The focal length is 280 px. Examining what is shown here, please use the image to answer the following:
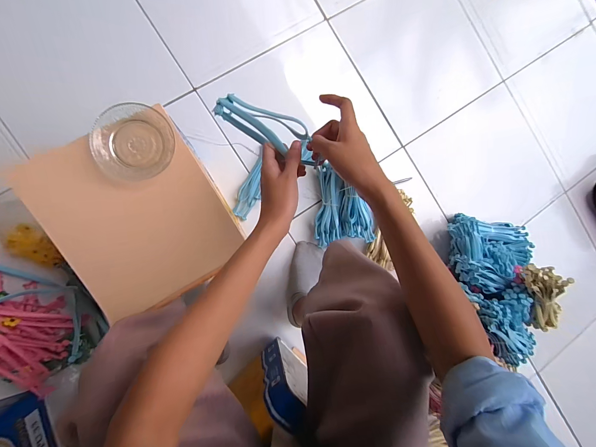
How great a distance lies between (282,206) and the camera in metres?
0.326

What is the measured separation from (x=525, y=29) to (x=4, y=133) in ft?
4.751

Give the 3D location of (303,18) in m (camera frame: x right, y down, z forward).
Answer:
(0.016, -0.528, 0.719)

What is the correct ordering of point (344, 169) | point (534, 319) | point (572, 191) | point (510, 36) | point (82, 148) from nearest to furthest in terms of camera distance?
point (344, 169)
point (82, 148)
point (534, 319)
point (572, 191)
point (510, 36)

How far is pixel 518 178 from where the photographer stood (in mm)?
929

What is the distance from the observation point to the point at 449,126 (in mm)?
1163

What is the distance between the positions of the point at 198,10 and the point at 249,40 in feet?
0.491

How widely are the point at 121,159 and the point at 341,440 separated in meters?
0.518

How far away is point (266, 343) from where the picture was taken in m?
0.677

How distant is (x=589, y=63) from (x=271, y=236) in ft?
4.058

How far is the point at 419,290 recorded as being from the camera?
29.5cm

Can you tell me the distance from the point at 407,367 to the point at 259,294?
43.7 centimetres

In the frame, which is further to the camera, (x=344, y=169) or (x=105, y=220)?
(x=105, y=220)

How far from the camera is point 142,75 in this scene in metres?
0.793

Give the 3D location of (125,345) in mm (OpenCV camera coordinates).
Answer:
(-189, 134, 310)

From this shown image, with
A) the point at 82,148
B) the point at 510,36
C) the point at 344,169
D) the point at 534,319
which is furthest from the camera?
the point at 510,36

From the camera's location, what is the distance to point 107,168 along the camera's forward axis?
0.425m

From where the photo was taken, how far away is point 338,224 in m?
0.680

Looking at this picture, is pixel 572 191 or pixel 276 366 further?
pixel 572 191

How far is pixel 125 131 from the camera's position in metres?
0.432

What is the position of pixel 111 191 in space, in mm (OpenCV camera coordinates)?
(-288, -50, 437)

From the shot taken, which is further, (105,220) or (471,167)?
(471,167)

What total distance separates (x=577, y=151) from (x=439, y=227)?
0.574 m
